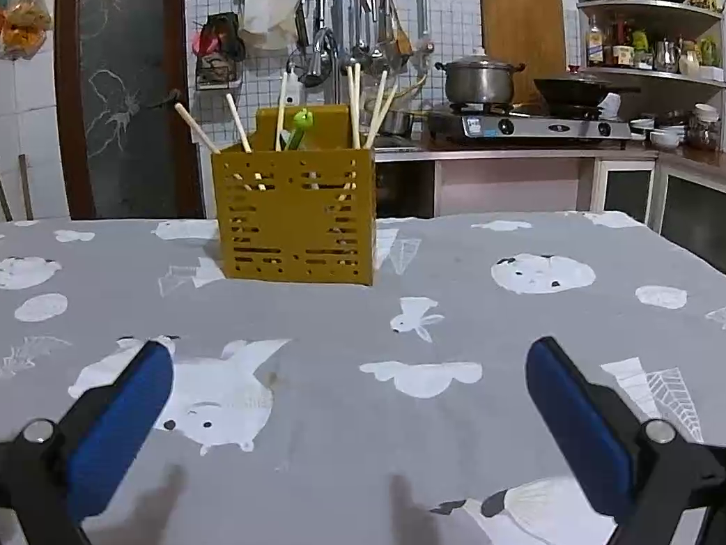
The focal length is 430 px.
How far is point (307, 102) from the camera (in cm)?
161.4
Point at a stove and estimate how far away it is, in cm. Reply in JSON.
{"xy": [513, 129], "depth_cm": 124.8}
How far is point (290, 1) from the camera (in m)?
1.412
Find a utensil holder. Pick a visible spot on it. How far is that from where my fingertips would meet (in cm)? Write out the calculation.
Where the fingertips would meet: at (350, 333), depth ≈ 12.9 cm
Utensil holder: at (297, 215), depth ≈ 39.6 cm
Forward = object depth - fingertip depth = 39.6 - 12.9 = 26.7 cm
Right of the fingertips ≈ -4.7 cm
Down from the fingertips ≈ -3.7 cm
Distance = √(forward² + right² + down²) = √(26.7² + (-4.7)² + (-3.7)²) = 27.4 cm
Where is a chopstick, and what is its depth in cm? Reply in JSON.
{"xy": [374, 123], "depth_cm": 43.5}
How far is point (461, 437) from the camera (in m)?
0.208
